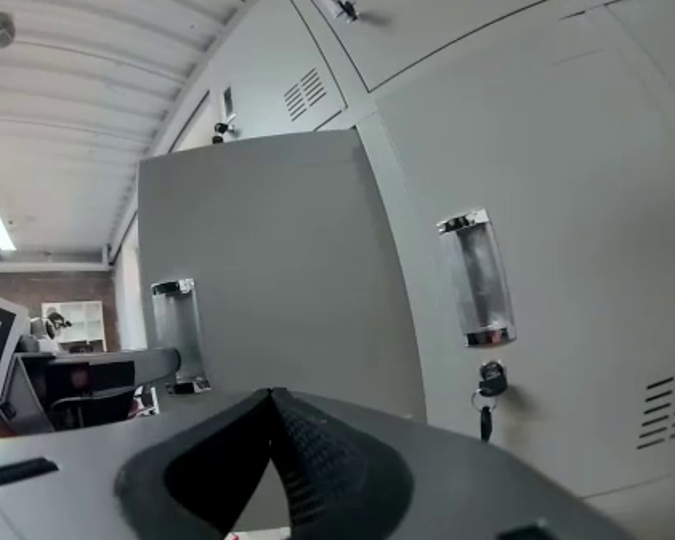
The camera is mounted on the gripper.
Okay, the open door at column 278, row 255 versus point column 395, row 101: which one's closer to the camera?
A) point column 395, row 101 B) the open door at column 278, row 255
B)
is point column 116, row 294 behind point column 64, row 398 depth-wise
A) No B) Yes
B)
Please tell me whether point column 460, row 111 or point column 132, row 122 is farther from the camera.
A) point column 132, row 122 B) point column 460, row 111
A)
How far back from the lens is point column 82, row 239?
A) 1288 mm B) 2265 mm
B)
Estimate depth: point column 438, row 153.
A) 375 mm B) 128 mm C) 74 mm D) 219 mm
D)
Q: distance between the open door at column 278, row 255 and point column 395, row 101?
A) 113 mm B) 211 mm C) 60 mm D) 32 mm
B)
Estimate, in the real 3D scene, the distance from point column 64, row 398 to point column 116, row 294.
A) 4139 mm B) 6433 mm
A)
